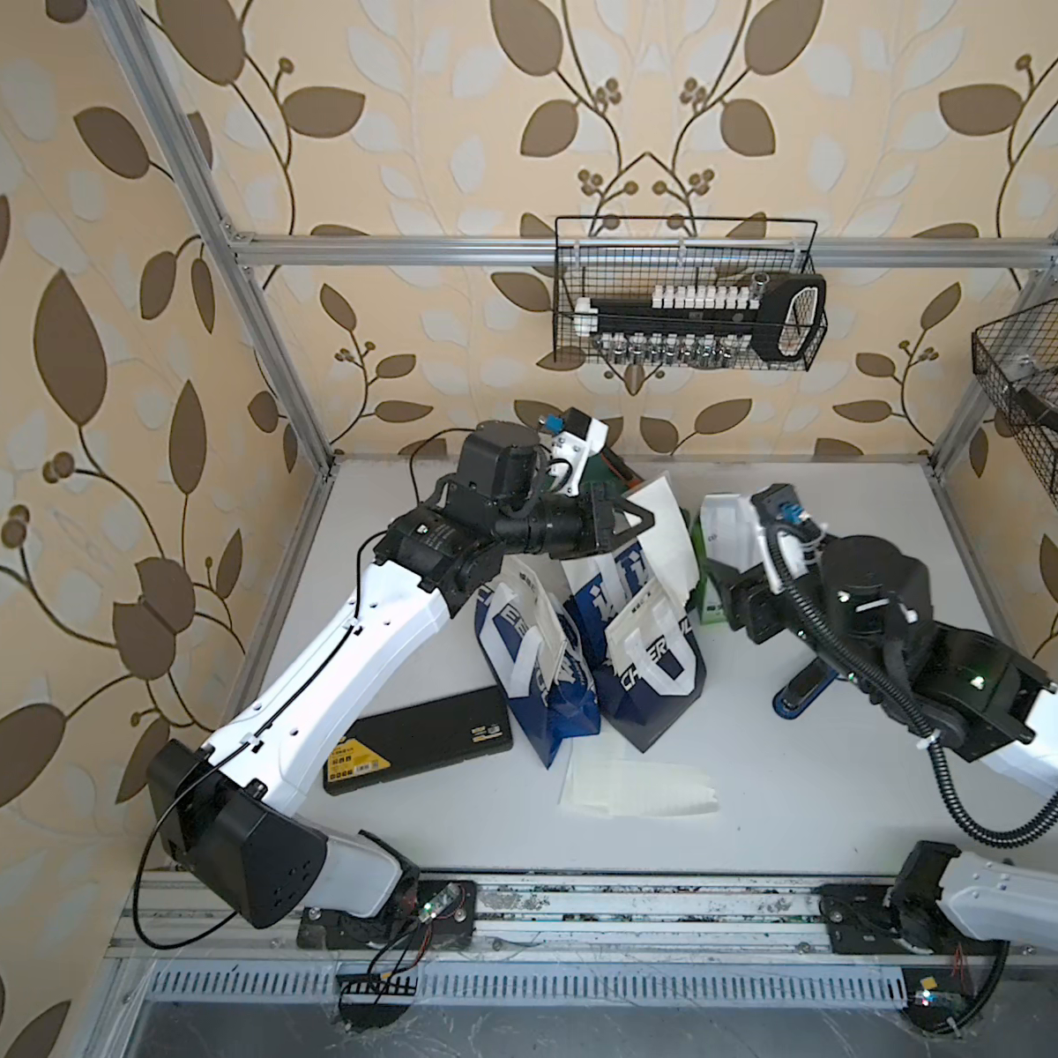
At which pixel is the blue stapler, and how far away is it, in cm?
(791, 702), 90.9 cm
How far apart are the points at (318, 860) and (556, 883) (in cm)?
40.6
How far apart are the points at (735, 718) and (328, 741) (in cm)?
61.1
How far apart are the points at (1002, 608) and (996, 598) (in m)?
0.019
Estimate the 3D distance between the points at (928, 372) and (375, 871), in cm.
109.0
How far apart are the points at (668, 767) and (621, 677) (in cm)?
17.9
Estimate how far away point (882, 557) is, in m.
0.467
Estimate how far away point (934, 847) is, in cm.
67.8
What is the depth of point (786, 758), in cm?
89.1
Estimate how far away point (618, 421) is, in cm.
119.8
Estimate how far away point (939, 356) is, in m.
1.092
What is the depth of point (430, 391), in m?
1.151
